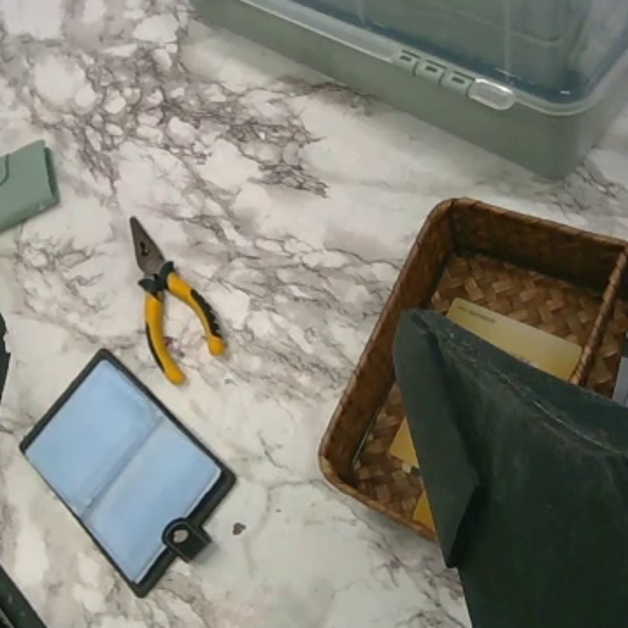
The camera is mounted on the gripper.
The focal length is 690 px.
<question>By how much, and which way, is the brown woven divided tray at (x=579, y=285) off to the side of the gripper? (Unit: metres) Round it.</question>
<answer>right: 0.23</answer>
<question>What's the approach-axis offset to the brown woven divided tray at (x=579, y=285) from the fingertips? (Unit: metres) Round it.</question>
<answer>0.18</answer>
